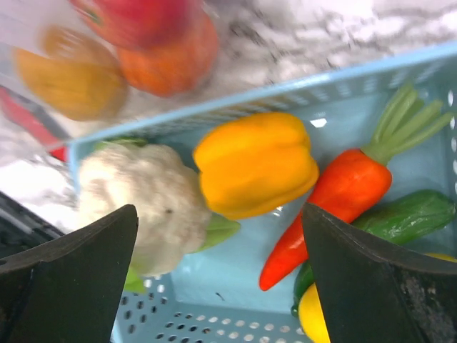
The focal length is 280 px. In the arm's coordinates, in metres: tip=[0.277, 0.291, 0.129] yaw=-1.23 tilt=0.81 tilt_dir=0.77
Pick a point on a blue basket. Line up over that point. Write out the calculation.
Blue basket: pixel (285, 88)
Where the gripper would land: (248, 192)
Gap right in the image ≈ 0.028 m
Gap up in the image ≈ 0.064 m
Image right, in the arm's axes = (cos(yaw), sin(yaw)) = (cos(-1.23), sin(-1.23)) = (0.334, -0.942)
Image up, in the arm's axes = (-sin(yaw), cos(yaw)) = (0.942, 0.334)
Move = gap right * image right + gap up * image up = 0.028 * (0.334, -0.942) + 0.064 * (0.942, 0.334) = (0.070, -0.005) m
Goal = tip + move = (0.277, 0.291) + (0.070, -0.005) = (0.347, 0.286) m
Length of the move = sqrt(0.070^2 + (-0.005)^2) = 0.070 m
Already lined up (within 0.02 m)? 0.070 >= 0.02, so no
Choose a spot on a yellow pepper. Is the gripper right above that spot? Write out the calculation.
Yellow pepper: pixel (253, 164)
Where the gripper would land: (248, 192)
Gap right in the image ≈ 0.004 m
Gap up in the image ≈ 0.019 m
Image right, in the arm's axes = (cos(yaw), sin(yaw)) = (cos(-1.23), sin(-1.23)) = (0.334, -0.942)
Image up, in the arm's axes = (-sin(yaw), cos(yaw)) = (0.942, 0.334)
Move = gap right * image right + gap up * image up = 0.004 * (0.334, -0.942) + 0.019 * (0.942, 0.334) = (0.019, 0.003) m
Goal = tip + move = (0.277, 0.291) + (0.019, 0.003) = (0.296, 0.294) m
Length of the move = sqrt(0.019^2 + 0.003^2) = 0.019 m
Lined up (within 0.02 m)? 0.019 < 0.02, so yes
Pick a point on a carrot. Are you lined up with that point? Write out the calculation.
Carrot: pixel (343, 194)
Where the gripper would land: (248, 192)
Gap right in the image ≈ 0.058 m
Gap up in the image ≈ -0.003 m
Image right, in the arm's axes = (cos(yaw), sin(yaw)) = (cos(-1.23), sin(-1.23)) = (0.334, -0.942)
Image up, in the arm's axes = (-sin(yaw), cos(yaw)) = (0.942, 0.334)
Move = gap right * image right + gap up * image up = 0.058 * (0.334, -0.942) + (-0.003) * (0.942, 0.334) = (0.017, -0.056) m
Goal = tip + move = (0.277, 0.291) + (0.017, -0.056) = (0.294, 0.235) m
Length of the move = sqrt(0.017^2 + (-0.056)^2) = 0.059 m
Lined up (within 0.02 m)? 0.059 >= 0.02, so no
